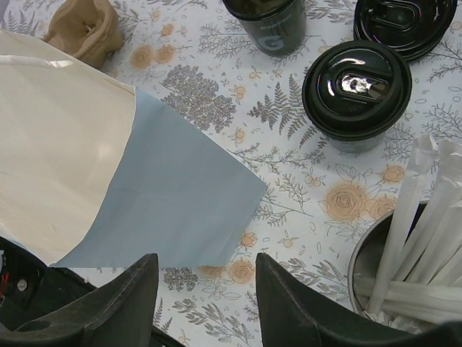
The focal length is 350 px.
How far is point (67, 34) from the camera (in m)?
0.54
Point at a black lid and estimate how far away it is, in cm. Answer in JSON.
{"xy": [410, 26], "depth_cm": 34.5}
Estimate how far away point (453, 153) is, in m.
0.16
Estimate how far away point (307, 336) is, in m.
0.07
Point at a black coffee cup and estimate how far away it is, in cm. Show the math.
Position in the image: (357, 85)
Opposite edges: (321, 55), (391, 126)
Apparent size = sqrt((391 - 321)**2 + (126 - 55)**2) = 100 px
Real size ~ 8.8 cm
Distance = focal length * real size / apparent size = 350 * 8.8 / 100 = 30.8 cm
